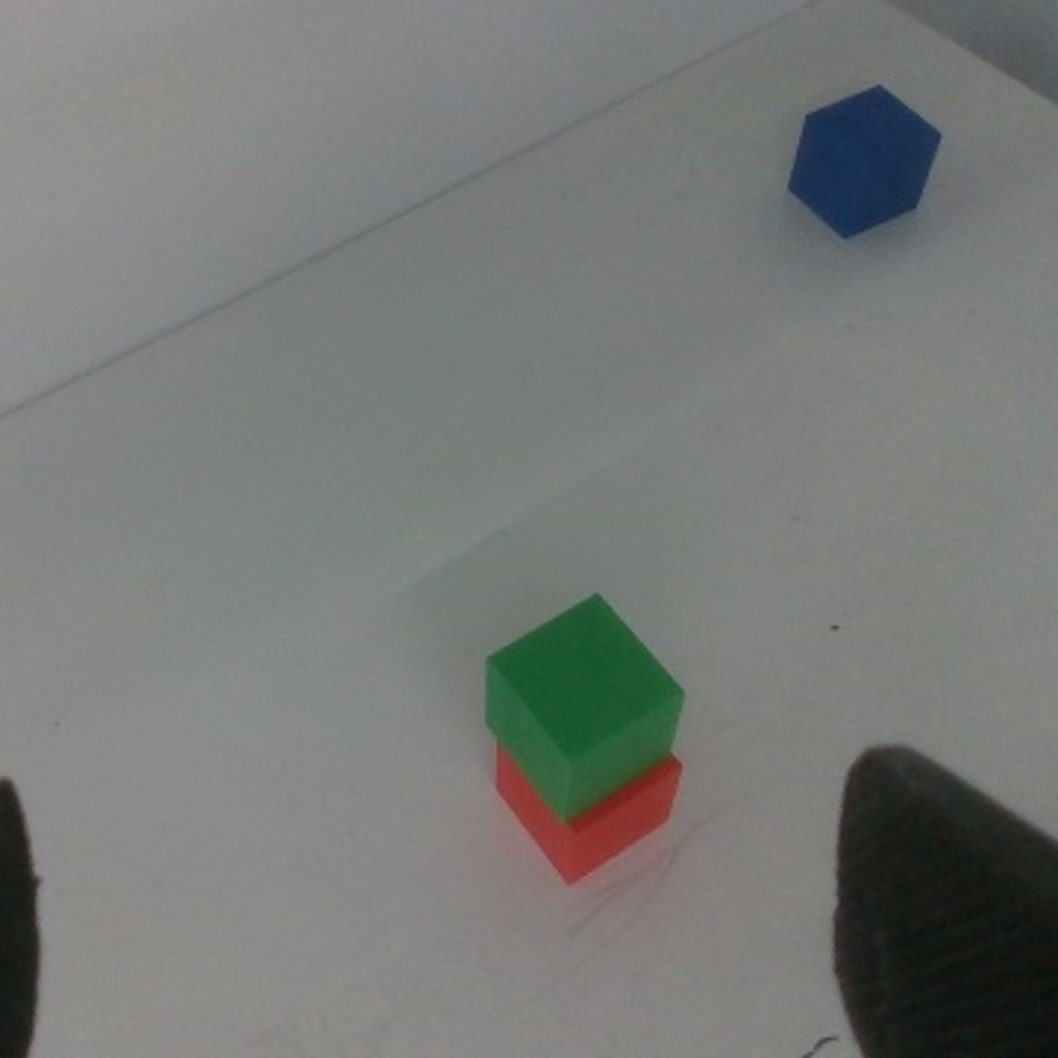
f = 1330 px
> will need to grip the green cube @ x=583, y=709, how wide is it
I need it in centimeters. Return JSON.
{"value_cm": 6.2}
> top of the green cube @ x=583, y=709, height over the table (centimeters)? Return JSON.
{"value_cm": 11.6}
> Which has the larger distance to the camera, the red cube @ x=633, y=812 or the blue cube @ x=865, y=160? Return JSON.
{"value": "blue cube"}
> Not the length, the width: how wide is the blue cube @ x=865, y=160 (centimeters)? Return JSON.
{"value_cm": 7.8}
